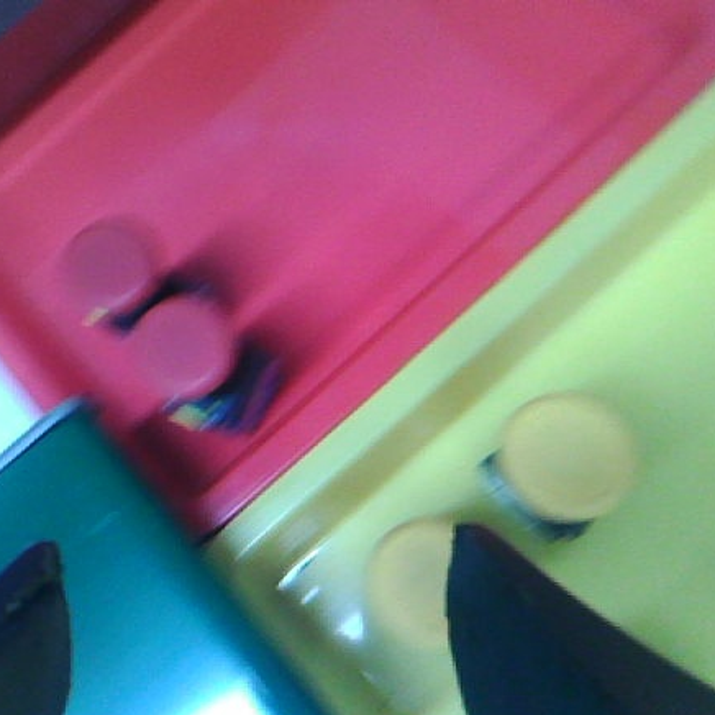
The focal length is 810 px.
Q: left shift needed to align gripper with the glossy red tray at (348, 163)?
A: No.
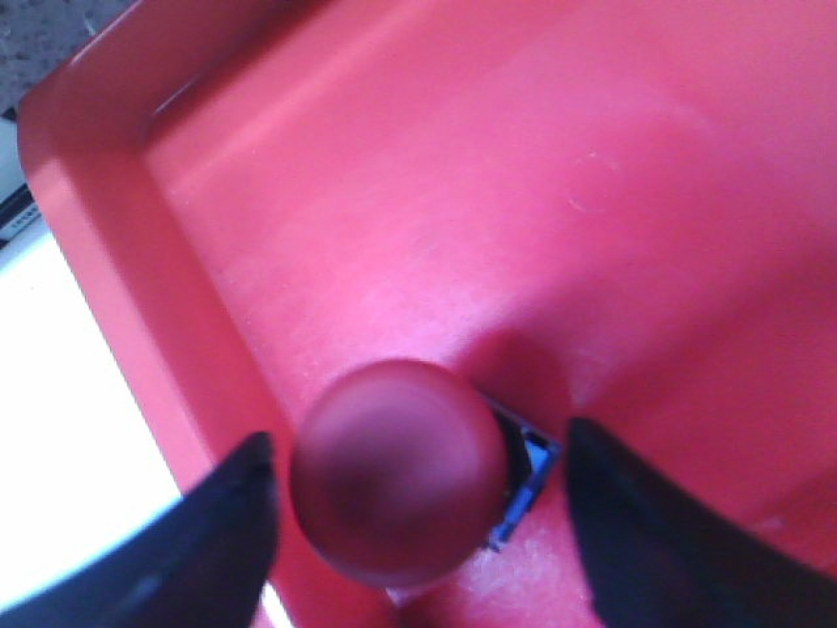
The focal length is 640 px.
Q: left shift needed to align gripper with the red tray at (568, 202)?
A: No.
